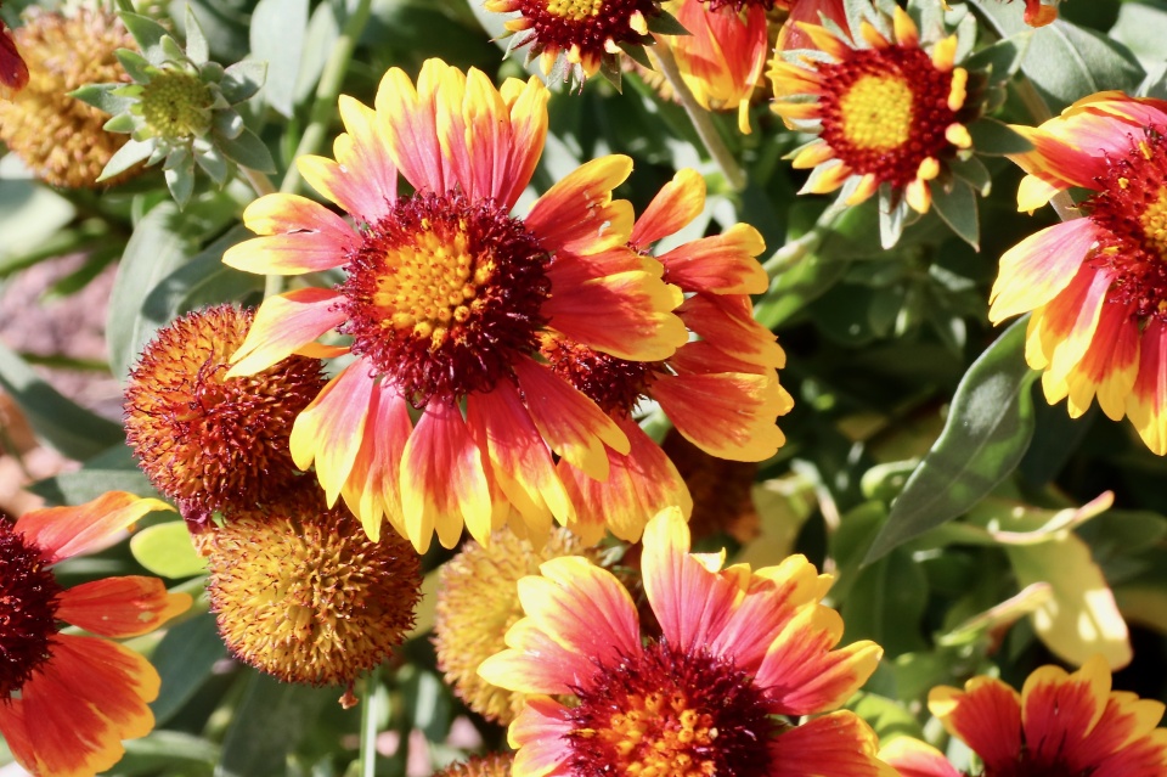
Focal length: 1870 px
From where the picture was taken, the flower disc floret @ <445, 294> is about 23.6 cm away.
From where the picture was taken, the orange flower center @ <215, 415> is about 25.0 cm away.
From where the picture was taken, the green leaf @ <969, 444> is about 27.1 cm away.
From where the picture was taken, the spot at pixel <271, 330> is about 24.2 cm away.
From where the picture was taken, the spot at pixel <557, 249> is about 24.2 cm away.
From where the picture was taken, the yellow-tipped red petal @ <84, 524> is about 26.5 cm away.
